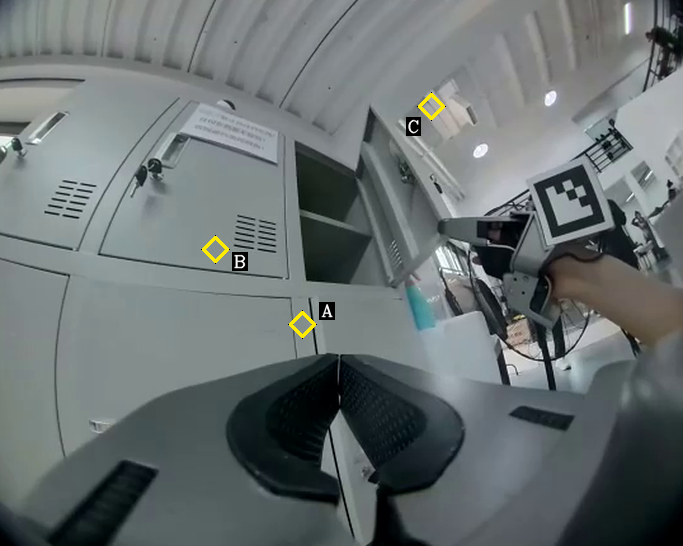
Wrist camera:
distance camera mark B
Estimated at 0.235 meters.
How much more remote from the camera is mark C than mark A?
Just about 2.720 meters.
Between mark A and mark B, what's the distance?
0.165 meters or so.
